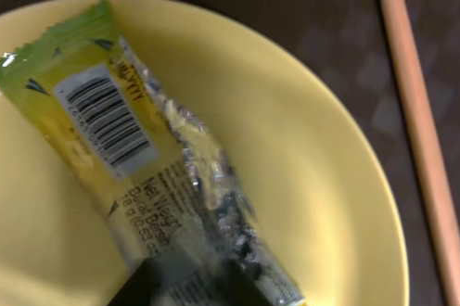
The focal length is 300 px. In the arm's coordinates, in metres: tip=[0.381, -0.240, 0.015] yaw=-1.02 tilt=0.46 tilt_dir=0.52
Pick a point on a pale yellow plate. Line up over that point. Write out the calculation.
Pale yellow plate: at (5, 263)
Going straight down, the gripper lands at: (182, 273)
Error right in the picture: about -0.066 m
Error up in the picture: about -0.002 m
Picture right, in the arm's axes = (cos(yaw), sin(yaw)) = (cos(-1.02), sin(-1.02)) = (0.523, -0.852)
Picture up, in the arm's axes = (-sin(yaw), cos(yaw)) = (0.852, 0.523)
Move = error right * picture right + error up * picture up = -0.066 * (0.523, -0.852) + (-0.002) * (0.852, 0.523) = (-0.036, 0.055) m
New position = tip + move = (0.381, -0.240) + (-0.036, 0.055) = (0.345, -0.185) m
Distance to move = sqrt((-0.036)^2 + 0.055^2) = 0.066 m
Already lined up (within 0.02 m)? 0.066 >= 0.02, so no
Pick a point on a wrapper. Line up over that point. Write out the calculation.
Wrapper: at (141, 152)
Going straight down, the gripper lands at: (182, 273)
Error right in the picture: about -0.011 m
Error up in the picture: about 0.037 m
Picture right, in the arm's axes = (cos(yaw), sin(yaw)) = (cos(-1.02), sin(-1.02)) = (0.523, -0.852)
Picture up, in the arm's axes = (-sin(yaw), cos(yaw)) = (0.852, 0.523)
Move = error right * picture right + error up * picture up = -0.011 * (0.523, -0.852) + 0.037 * (0.852, 0.523) = (0.026, 0.029) m
New position = tip + move = (0.381, -0.240) + (0.026, 0.029) = (0.407, -0.211) m
Distance to move = sqrt(0.026^2 + 0.029^2) = 0.039 m
Already lined up (within 0.02 m)? 0.039 >= 0.02, so no
